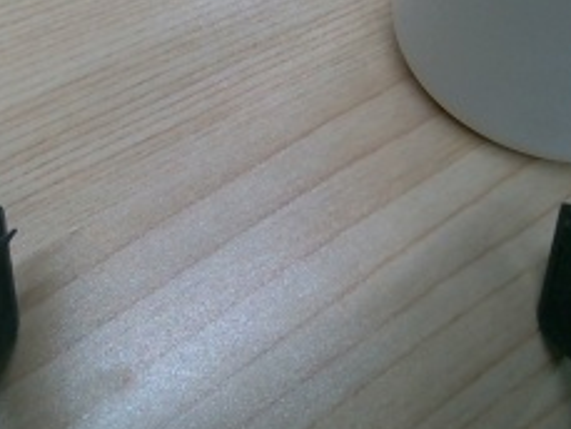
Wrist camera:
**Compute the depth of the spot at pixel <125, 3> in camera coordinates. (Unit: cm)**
roughly 13.1 cm

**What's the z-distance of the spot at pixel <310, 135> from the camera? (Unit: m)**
roughly 0.123 m

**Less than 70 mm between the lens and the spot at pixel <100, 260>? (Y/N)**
N

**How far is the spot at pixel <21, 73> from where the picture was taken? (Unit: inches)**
roughly 4.7 in

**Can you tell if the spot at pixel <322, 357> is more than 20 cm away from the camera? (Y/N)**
N

